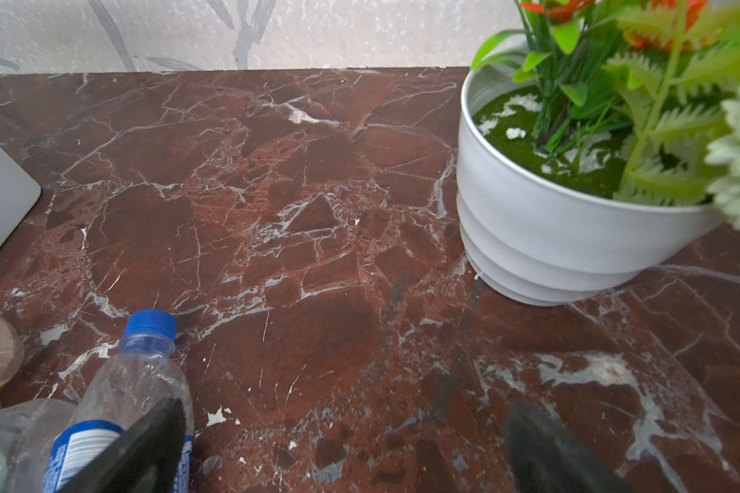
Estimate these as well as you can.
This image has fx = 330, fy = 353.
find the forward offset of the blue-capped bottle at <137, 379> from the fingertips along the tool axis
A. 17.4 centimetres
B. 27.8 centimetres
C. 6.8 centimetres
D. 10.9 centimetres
C
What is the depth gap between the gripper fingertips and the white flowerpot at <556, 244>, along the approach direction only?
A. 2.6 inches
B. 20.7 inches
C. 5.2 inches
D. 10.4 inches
A
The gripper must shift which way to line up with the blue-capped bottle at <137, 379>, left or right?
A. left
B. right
A
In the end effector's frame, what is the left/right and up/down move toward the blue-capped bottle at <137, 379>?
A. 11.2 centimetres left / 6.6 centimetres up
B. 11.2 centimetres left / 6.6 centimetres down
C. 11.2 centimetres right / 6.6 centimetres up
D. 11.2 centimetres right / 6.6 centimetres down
B
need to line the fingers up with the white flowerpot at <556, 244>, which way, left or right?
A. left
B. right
B
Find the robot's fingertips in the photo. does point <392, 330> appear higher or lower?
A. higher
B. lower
A
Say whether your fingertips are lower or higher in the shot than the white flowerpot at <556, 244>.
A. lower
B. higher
A
